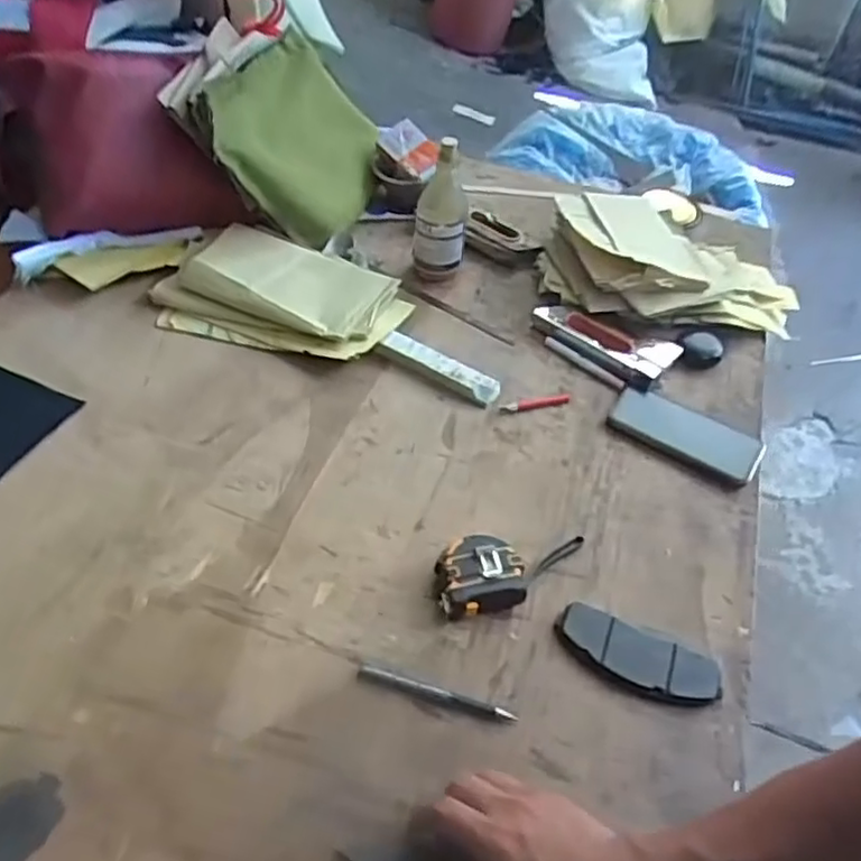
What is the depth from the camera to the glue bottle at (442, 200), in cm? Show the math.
Edge pixels: (448, 137), (435, 280)
Real size across the view ≈ 18.9 cm
Size in the image = √((448 − 435)² + (280 − 137)²) = 144 px
Focal length ≈ 730 px
Distance = focal length × real size / size in the image = 730 × 18.9 / 144 = 95.8 cm
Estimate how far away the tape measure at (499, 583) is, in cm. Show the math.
Edge pixels: (434, 570), (584, 542)
Real size across the view ≈ 14.3 cm
Size in the image = √((584 − 434)² + (570 − 542)²) = 153 px
Distance = focal length × real size / size in the image = 730 × 14.3 / 153 = 68.2 cm
